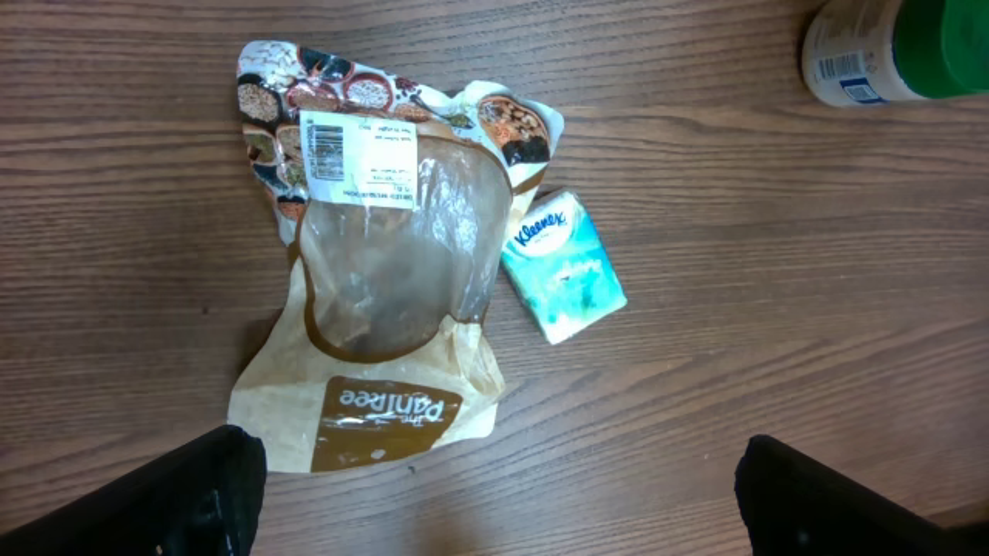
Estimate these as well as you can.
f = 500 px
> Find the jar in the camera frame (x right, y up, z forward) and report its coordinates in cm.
(20.1, 11.6, 25.1)
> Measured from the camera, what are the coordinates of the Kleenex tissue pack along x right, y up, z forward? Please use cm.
(3.1, 1.2, 27.3)
